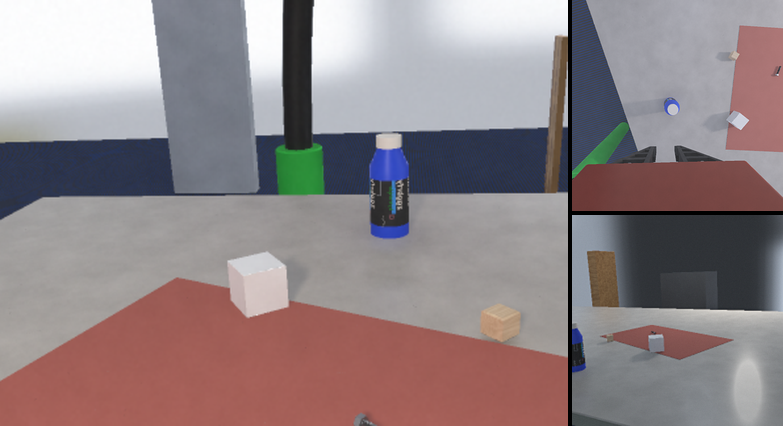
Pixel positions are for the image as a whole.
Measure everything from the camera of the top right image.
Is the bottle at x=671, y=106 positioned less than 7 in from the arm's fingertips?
no
